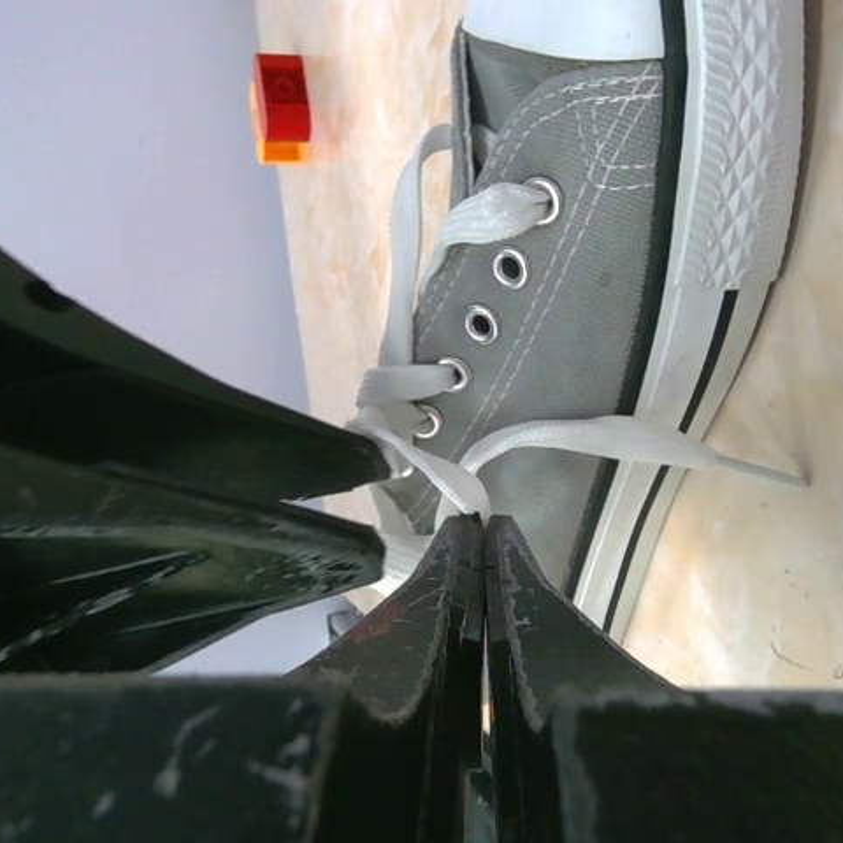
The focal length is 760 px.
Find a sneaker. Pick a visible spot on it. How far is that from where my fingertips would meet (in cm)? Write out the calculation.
Where the fingertips would meet: at (484, 531), depth ≈ 14.9 cm
Sneaker: at (573, 317), depth ≈ 15.5 cm
Ahead = object depth - fingertip depth = 15.5 - 14.9 = 0.6 cm
Right of the fingertips ≈ 1.8 cm
Down from the fingertips ≈ -4.3 cm
Total distance = √(ahead² + right² + down²) = √(0.6² + 1.8² + (-4.3)²) = 4.7 cm
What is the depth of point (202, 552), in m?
0.148
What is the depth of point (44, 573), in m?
0.148
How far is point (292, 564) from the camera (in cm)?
15.5
